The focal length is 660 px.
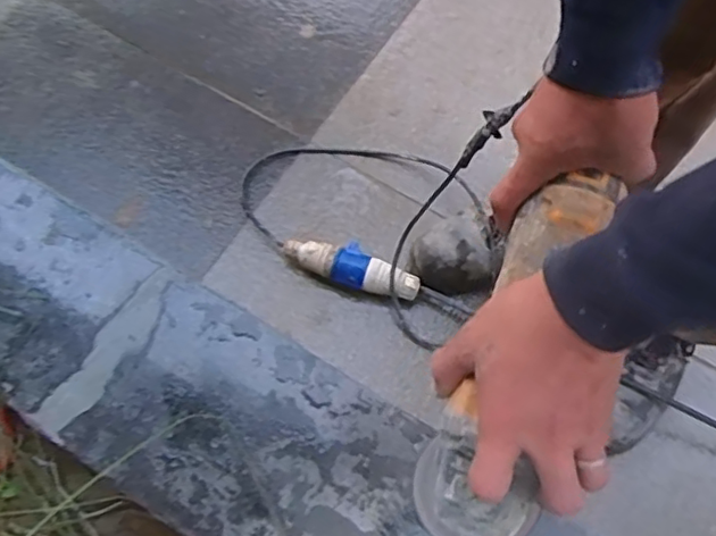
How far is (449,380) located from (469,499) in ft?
0.23

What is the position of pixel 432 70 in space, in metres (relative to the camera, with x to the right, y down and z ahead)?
(0.122, -0.324, 1.083)

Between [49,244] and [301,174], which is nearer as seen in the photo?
[49,244]

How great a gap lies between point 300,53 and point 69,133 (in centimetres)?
39.8

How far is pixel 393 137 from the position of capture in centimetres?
104.6

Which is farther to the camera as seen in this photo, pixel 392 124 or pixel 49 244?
pixel 392 124

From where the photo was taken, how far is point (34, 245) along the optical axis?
0.54 m

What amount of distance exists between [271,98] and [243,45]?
0.11 meters

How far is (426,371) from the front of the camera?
0.88m

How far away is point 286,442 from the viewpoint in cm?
47.6

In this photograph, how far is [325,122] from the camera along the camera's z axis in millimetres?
1060

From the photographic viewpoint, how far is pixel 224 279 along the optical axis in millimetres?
955

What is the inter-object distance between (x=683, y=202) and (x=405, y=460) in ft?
0.86

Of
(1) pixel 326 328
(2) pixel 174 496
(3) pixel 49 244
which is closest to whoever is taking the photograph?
(2) pixel 174 496

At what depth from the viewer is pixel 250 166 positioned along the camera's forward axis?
102.8 centimetres

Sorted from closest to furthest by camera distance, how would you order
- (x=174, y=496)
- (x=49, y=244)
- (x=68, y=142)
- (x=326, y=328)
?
(x=174, y=496)
(x=49, y=244)
(x=326, y=328)
(x=68, y=142)

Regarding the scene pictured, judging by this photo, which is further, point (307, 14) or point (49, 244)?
point (307, 14)

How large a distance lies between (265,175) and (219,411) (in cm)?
59.4

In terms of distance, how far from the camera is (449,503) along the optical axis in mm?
398

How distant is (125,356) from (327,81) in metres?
0.71

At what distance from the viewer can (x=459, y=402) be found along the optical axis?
0.39m

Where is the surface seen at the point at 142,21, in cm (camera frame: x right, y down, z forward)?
(-35.1, -40.3, 107.3)

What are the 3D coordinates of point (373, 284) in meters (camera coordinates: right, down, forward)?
(0.021, 0.023, 0.917)
